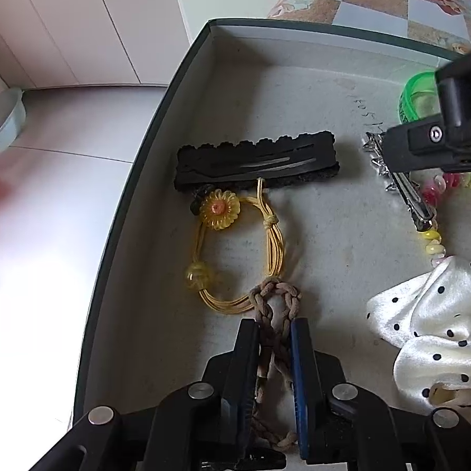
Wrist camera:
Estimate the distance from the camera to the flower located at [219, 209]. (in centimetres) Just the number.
14.2
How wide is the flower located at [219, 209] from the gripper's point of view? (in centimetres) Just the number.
1.8
